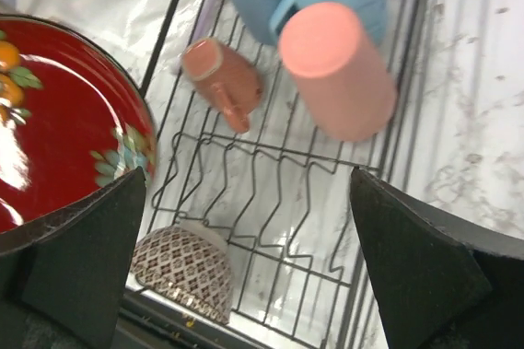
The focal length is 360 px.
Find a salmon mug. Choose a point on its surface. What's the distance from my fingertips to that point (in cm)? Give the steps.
Where the fingertips would meet: at (246, 179), depth ≈ 14.9 cm
Salmon mug: at (221, 76), depth ≈ 34.5 cm
Ahead = object depth - fingertip depth = 34.5 - 14.9 = 19.6 cm
Right of the fingertips ≈ -2.7 cm
Down from the fingertips ≈ -7.0 cm
Distance = sqrt(ahead^2 + right^2 + down^2) = sqrt(19.6^2 + (-2.7)^2 + (-7.0)^2) = 21.0 cm
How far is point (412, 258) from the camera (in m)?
0.093
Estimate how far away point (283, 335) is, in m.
0.351
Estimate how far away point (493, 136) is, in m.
0.329
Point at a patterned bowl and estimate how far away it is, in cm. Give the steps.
Location: (184, 271)
Edge pixels: (173, 301), (209, 228)
Size in pixels = sqrt((209 - 173)^2 + (301 - 228)^2) = 81 px
Real size ≈ 7.1 cm
Depth = focal length * real size / size in pixels = 360 * 7.1 / 81 = 31.6 cm
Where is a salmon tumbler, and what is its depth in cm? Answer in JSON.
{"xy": [336, 68], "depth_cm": 24.4}
